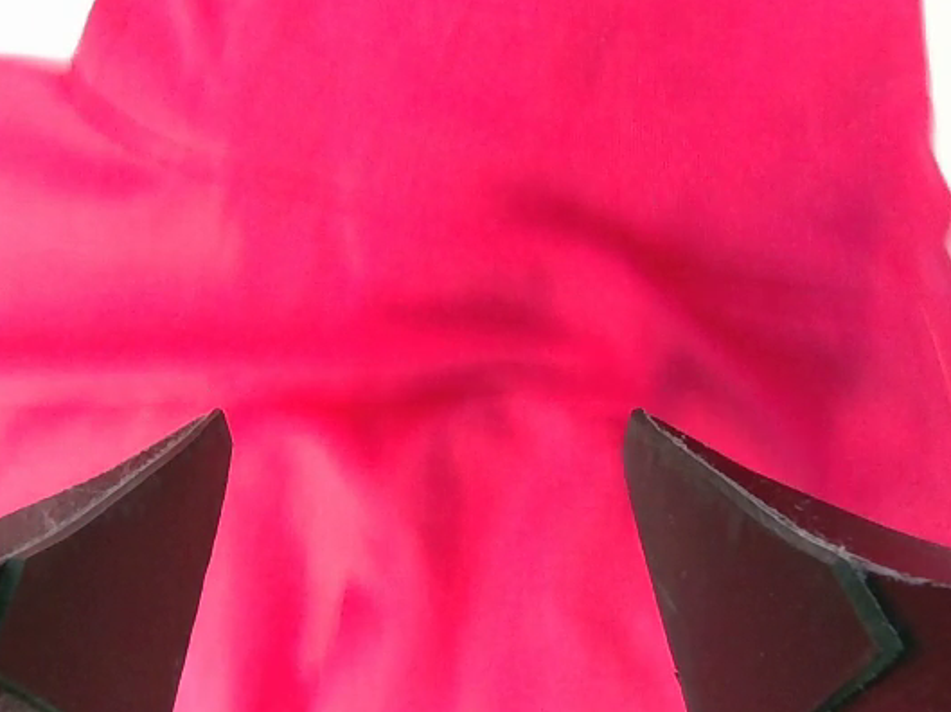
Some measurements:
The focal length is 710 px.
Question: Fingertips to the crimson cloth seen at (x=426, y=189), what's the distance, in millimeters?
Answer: 64

